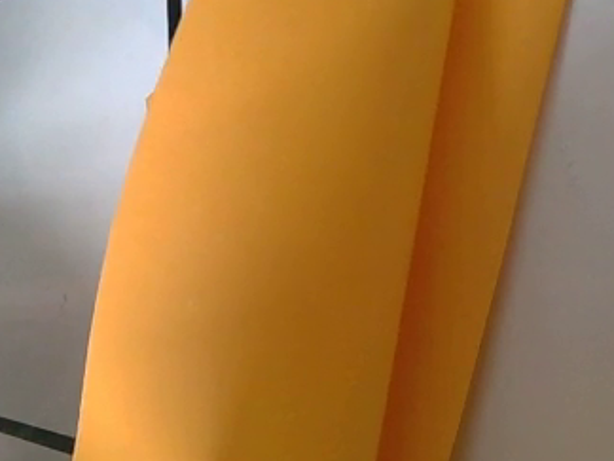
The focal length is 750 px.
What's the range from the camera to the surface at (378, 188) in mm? 88
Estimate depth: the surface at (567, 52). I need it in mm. 85
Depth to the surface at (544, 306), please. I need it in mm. 87
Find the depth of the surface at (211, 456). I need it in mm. 100
